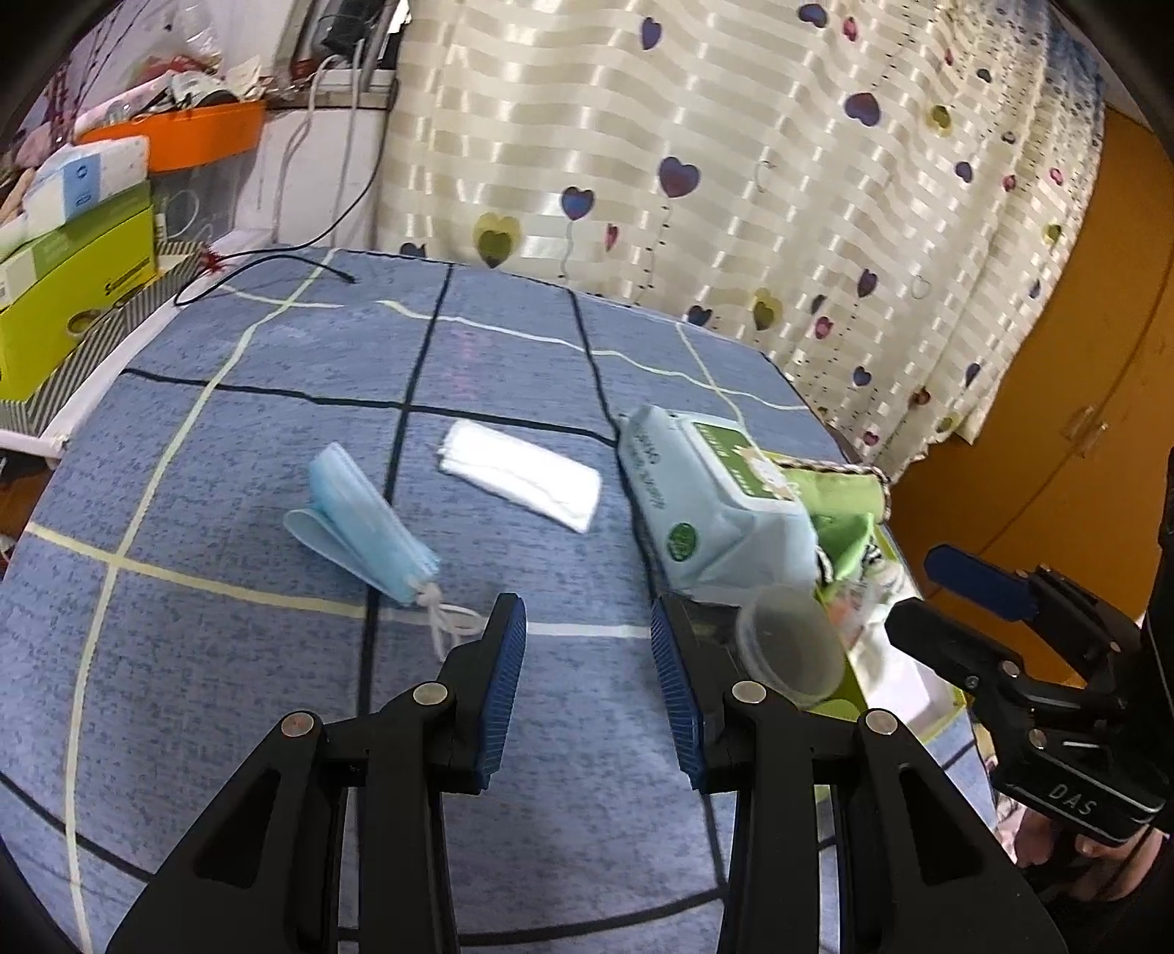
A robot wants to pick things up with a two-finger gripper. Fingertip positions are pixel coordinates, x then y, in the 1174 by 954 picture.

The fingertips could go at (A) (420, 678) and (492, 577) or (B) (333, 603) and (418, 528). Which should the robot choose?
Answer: B

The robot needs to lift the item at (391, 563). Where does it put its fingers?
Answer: [[330, 591], [404, 520]]

